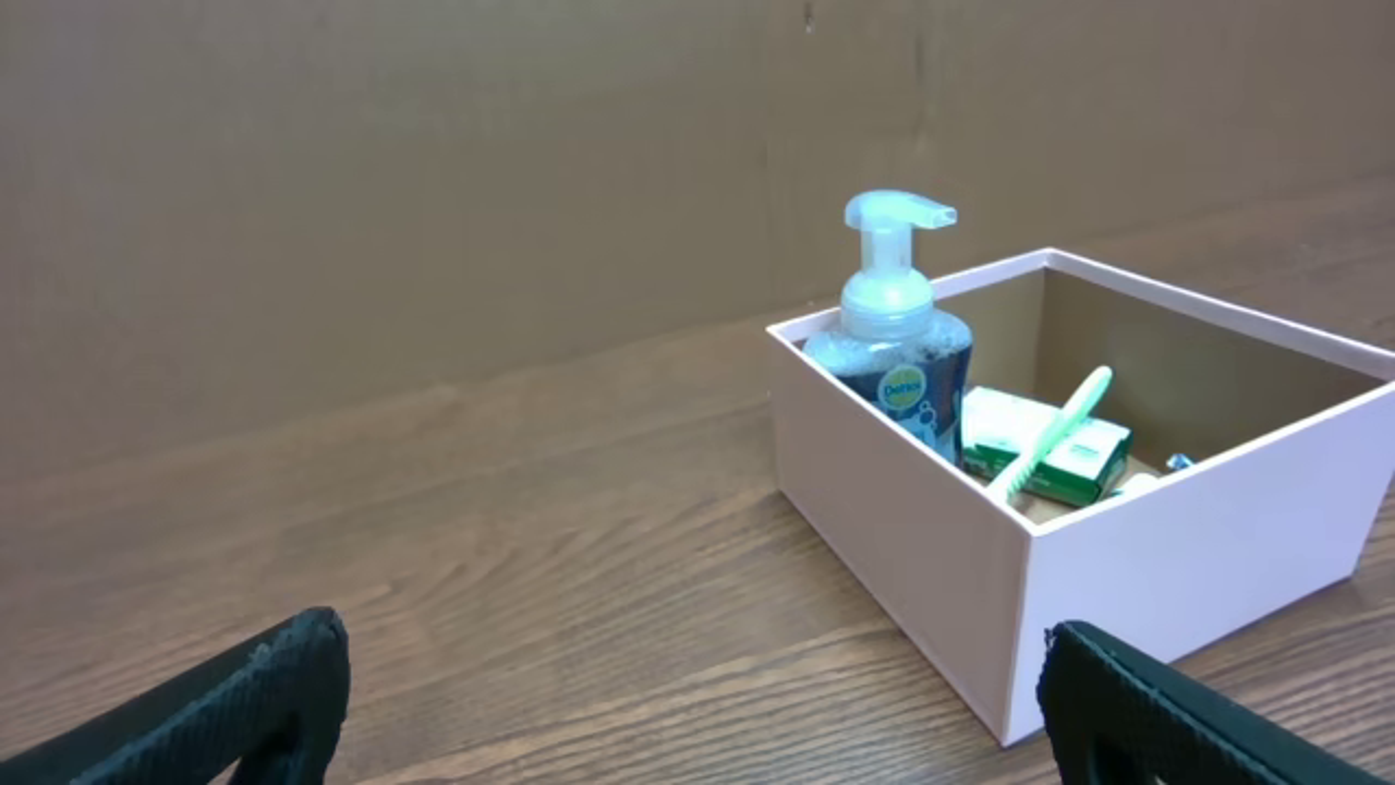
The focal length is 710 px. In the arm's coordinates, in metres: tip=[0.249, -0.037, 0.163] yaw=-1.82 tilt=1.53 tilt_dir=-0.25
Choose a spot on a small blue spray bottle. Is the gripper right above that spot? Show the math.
Small blue spray bottle: at (899, 347)
Spot straight below the gripper: below the image
Error right in the image ≈ 0.084 m
Error up in the image ≈ 0.229 m
Image right, in the arm's axes = (cos(yaw), sin(yaw)) = (cos(-1.82), sin(-1.82)) = (-0.247, -0.969)
Image up, in the arm's axes = (-sin(yaw), cos(yaw)) = (0.969, -0.247)
Move = error right × image right + error up × image up = 0.084 × (-0.247, -0.969) + 0.229 × (0.969, -0.247) = (0.201, -0.138) m
Goal = tip + move = (0.249, -0.037) + (0.201, -0.138) = (0.450, -0.175) m
Distance to move = √(0.201² + (-0.138)²) = 0.244 m
Lined up (within 0.02 m)? 0.244 ≥ 0.02, so no
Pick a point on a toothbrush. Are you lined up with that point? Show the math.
Toothbrush: at (1082, 395)
Spot straight below the gripper: below the image
Error right in the image ≈ 0.192 m
Error up in the image ≈ 0.267 m
Image right, in the arm's axes = (cos(yaw), sin(yaw)) = (cos(-1.82), sin(-1.82)) = (-0.247, -0.969)
Image up, in the arm's axes = (-sin(yaw), cos(yaw)) = (0.969, -0.247)
Move = error right × image right + error up × image up = 0.192 × (-0.247, -0.969) + 0.267 × (0.969, -0.247) = (0.211, -0.252) m
Goal = tip + move = (0.249, -0.037) + (0.211, -0.252) = (0.460, -0.289) m
Distance to move = √(0.211² + (-0.252)²) = 0.329 m
Lined up (within 0.02 m)? 0.329 ≥ 0.02, so no
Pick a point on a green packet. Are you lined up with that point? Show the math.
Green packet: at (1077, 472)
Spot straight below the gripper: below the image
Error right in the image ≈ 0.173 m
Error up in the image ≈ 0.225 m
Image right, in the arm's axes = (cos(yaw), sin(yaw)) = (cos(-1.82), sin(-1.82)) = (-0.247, -0.969)
Image up, in the arm's axes = (-sin(yaw), cos(yaw)) = (0.969, -0.247)
Move = error right × image right + error up × image up = 0.173 × (-0.247, -0.969) + 0.225 × (0.969, -0.247) = (0.175, -0.223) m
Goal = tip + move = (0.249, -0.037) + (0.175, -0.223) = (0.424, -0.260) m
Distance to move = √(0.175² + (-0.223)²) = 0.283 m
Lined up (within 0.02 m)? 0.283 ≥ 0.02, so no
